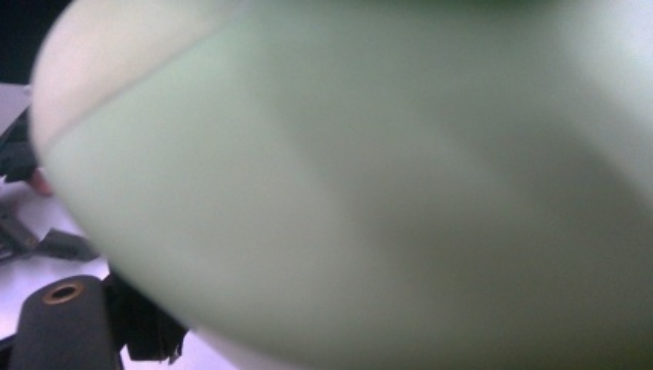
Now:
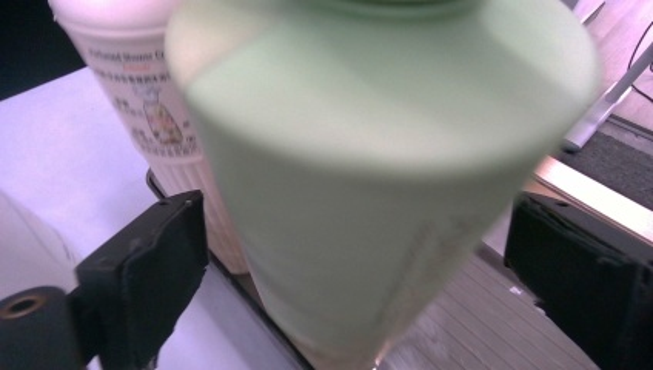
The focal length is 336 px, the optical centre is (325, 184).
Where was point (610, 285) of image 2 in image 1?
out of view
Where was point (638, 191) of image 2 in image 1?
out of view
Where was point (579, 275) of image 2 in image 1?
out of view
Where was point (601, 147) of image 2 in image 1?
out of view
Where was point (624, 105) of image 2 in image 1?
out of view
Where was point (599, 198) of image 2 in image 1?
out of view
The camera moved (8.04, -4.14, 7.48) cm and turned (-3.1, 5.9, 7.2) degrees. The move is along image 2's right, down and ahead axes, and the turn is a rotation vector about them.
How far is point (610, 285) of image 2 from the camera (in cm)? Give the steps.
Match in image 1: out of view, so can't triangulate
Depth ~ 6.2 cm
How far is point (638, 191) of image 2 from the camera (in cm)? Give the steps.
Match in image 1: out of view, so can't triangulate
Depth ~ 105.6 cm
